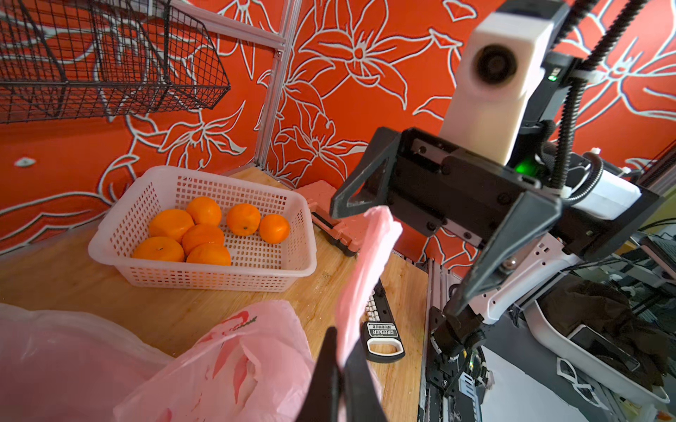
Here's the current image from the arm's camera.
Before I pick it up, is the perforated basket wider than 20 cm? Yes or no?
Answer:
yes
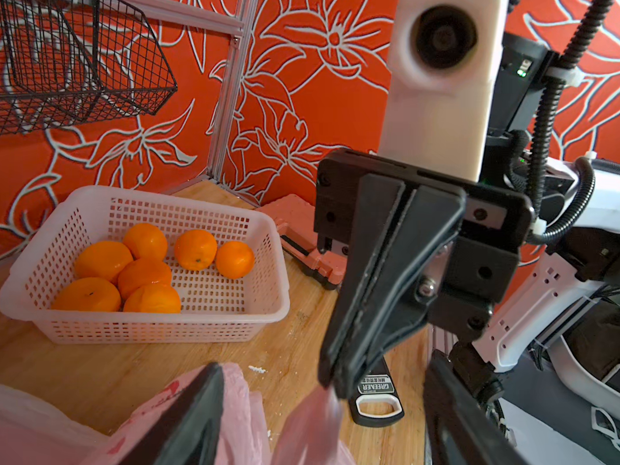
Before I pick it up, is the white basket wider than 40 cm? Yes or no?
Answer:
no
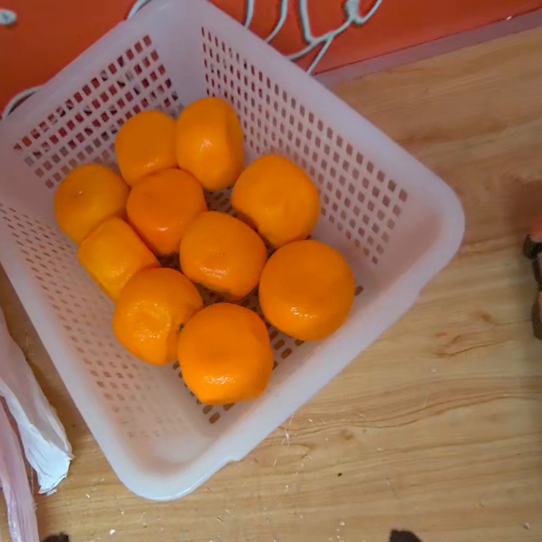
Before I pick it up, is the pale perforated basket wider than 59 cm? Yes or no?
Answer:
no
